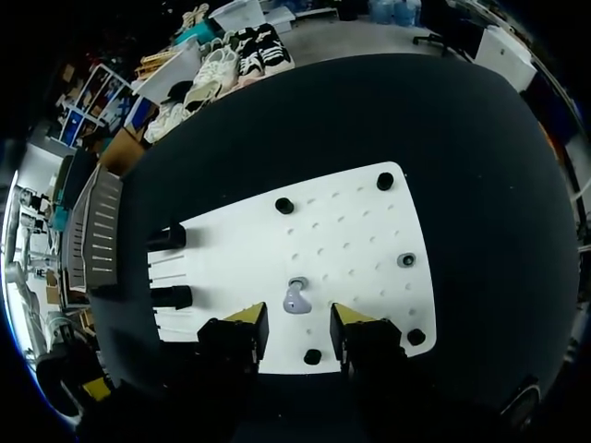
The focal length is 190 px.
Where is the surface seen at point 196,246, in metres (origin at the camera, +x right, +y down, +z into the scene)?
(-0.104, 0.015, 0.176)

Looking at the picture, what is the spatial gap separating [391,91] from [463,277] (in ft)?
0.664

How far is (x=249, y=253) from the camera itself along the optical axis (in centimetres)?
15.9

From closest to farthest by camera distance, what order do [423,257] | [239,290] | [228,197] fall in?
1. [423,257]
2. [239,290]
3. [228,197]

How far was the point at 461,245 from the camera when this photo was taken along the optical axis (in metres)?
0.121

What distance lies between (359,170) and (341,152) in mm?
28

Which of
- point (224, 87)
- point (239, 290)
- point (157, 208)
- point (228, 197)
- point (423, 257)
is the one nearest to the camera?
point (423, 257)

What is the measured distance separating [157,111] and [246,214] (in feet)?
6.058

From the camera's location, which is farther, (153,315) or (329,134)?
(153,315)

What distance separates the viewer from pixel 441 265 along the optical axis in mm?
124

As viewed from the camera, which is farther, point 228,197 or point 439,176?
point 228,197

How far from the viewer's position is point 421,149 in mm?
142

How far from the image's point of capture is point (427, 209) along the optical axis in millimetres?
134

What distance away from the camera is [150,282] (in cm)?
19.4

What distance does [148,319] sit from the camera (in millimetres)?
196

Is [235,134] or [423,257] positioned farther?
[235,134]

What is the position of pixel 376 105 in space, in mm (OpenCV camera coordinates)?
(80, -131, 161)

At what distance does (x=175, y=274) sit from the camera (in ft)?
0.589

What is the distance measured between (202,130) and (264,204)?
0.167 meters

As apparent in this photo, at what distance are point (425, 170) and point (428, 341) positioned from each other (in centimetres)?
14.3

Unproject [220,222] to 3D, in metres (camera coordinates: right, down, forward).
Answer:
(-0.074, -0.008, 0.172)

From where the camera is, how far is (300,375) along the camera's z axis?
138 mm

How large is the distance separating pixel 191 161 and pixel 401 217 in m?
0.245
